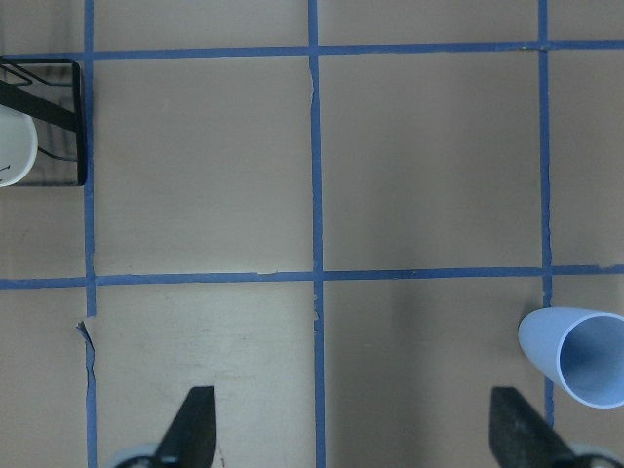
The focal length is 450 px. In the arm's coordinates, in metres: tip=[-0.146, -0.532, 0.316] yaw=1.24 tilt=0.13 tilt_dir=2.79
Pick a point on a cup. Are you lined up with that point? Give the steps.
Cup: at (575, 345)
Going straight down, the gripper lands at: (326, 297)
Offset right in the picture ~ 0.258 m
Offset up in the picture ~ -0.051 m
Picture right, in the arm's axes = (cos(yaw), sin(yaw)) = (cos(1.24), sin(1.24)) = (0.325, 0.946)
Picture up, in the arm's axes = (-sin(yaw), cos(yaw)) = (-0.946, 0.325)
Move = offset right * picture right + offset up * picture up = 0.258 * (0.325, 0.946) + (-0.051) * (-0.946, 0.325) = (0.132, 0.227) m
Target = tip + move = (-0.146, -0.532) + (0.132, 0.227) = (-0.014, -0.305) m
Distance to move = sqrt(0.132**2 + 0.227**2) = 0.263 m
Lined up (within 0.02 m)? 0.263 >= 0.02, so no
